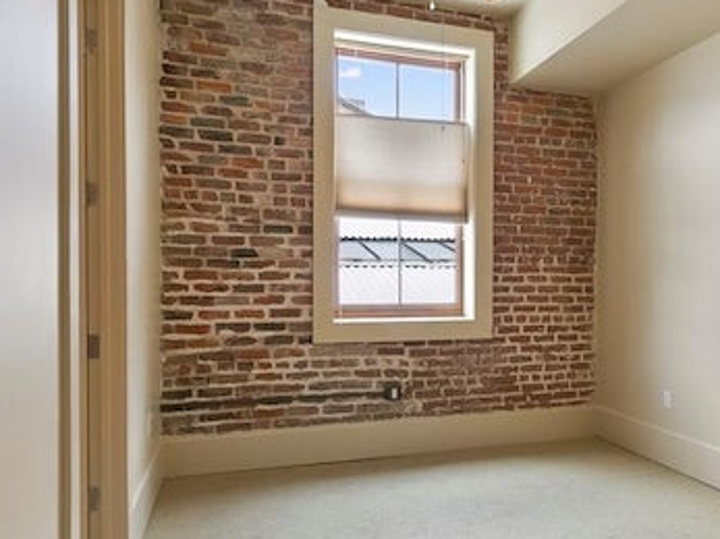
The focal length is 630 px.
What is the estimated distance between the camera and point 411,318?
4.43 m

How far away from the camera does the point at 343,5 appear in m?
4.31

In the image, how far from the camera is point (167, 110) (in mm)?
4033

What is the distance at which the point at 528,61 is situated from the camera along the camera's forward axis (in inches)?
169

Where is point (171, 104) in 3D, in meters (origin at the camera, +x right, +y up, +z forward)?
(-1.11, 0.99, 4.03)

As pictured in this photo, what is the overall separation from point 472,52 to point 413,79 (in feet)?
1.52

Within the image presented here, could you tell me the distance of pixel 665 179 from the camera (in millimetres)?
3995

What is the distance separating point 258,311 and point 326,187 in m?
0.93

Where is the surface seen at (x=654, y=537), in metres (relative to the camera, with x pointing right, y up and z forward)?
(1.39, -1.27, 2.73)

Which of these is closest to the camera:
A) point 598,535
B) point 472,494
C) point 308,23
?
point 598,535

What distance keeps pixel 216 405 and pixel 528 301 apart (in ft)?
7.61

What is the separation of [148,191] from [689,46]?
333 cm

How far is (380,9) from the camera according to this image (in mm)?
4364

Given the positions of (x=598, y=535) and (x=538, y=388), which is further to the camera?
(x=538, y=388)

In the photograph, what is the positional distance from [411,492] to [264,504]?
81 cm

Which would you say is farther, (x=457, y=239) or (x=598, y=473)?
(x=457, y=239)

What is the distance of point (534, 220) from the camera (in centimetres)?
465

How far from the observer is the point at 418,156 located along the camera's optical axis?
4406 millimetres

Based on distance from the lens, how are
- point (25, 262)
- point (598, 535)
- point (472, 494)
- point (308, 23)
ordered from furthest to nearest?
point (308, 23) > point (472, 494) > point (598, 535) > point (25, 262)

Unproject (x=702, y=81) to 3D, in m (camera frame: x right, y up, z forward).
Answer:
(2.12, 1.16, 3.67)

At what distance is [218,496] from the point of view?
3559 mm

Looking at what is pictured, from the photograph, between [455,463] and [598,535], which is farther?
[455,463]

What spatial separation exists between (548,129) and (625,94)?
60 cm
